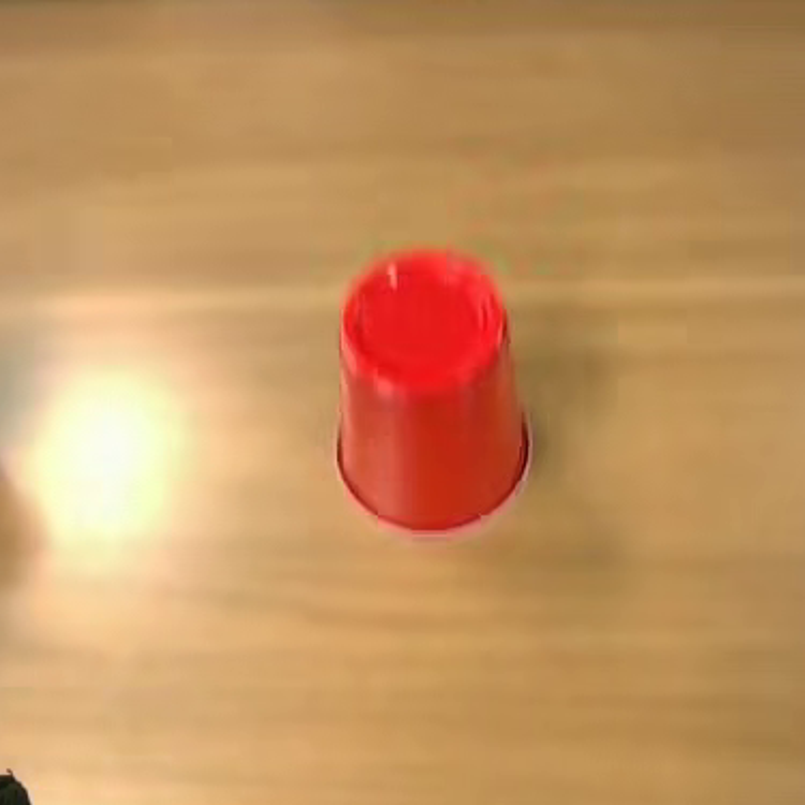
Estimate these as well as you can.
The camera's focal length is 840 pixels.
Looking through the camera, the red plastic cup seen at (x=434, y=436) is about 0.325 m away.
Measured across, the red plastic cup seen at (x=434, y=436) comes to 0.068 m.
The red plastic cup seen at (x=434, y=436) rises 0.114 m from the table.
